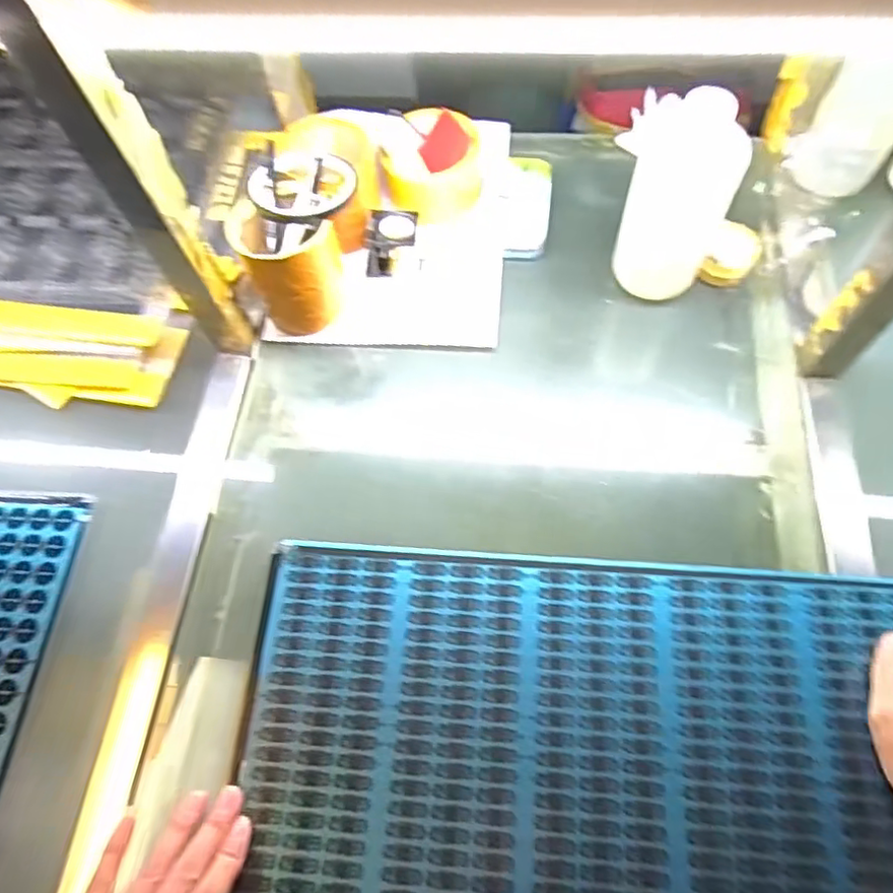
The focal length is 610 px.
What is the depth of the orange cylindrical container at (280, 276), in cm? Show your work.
Endpoints: (243, 198), (317, 333)
Real span: about 13.2 cm
Apparent span = sqrt((317 - 243)^2 + (333 - 198)^2) = 154 px
Distance = focal length * real span / apparent span = 610 * 13.2 / 154 = 52.3 cm
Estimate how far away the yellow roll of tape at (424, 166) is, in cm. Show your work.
Endpoints: (430, 108), (430, 223)
Real span: about 11.2 cm
Apparent span = 223 - 108 = 115 px
Distance = focal length * real span / apparent span = 610 * 11.2 / 115 = 59.4 cm
